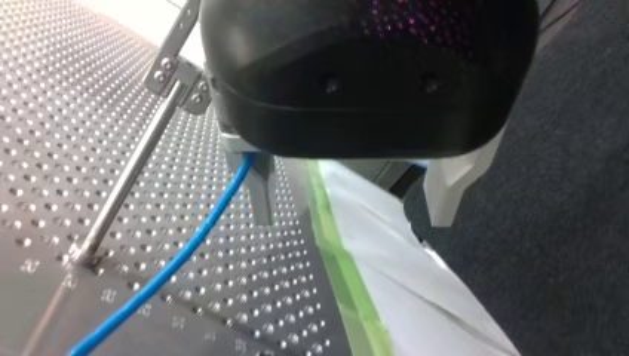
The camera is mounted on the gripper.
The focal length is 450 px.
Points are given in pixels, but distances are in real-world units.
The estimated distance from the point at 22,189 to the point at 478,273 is 27.2 inches.
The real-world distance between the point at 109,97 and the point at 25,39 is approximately 4.1 inches.
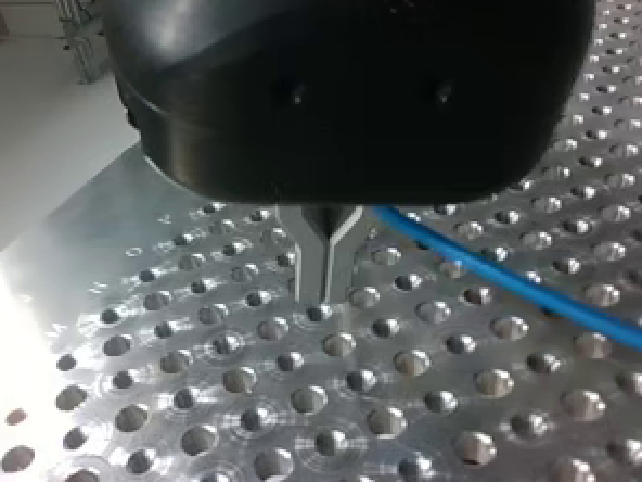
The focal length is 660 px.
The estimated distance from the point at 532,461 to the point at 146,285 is 4.9 inches.
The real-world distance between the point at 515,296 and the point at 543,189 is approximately 2.2 inches.
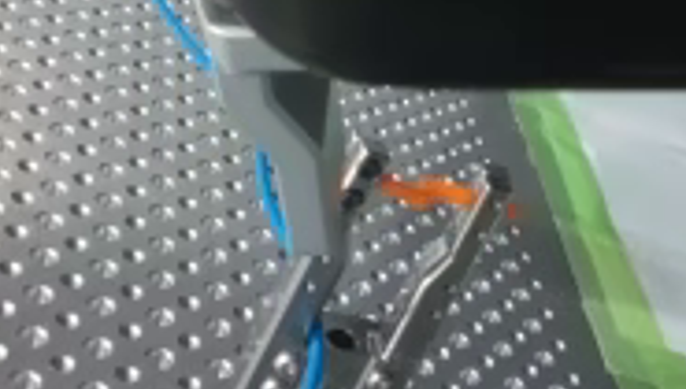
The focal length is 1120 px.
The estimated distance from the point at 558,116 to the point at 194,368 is 14.0 inches.
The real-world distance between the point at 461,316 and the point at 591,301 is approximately 3.3 inches.
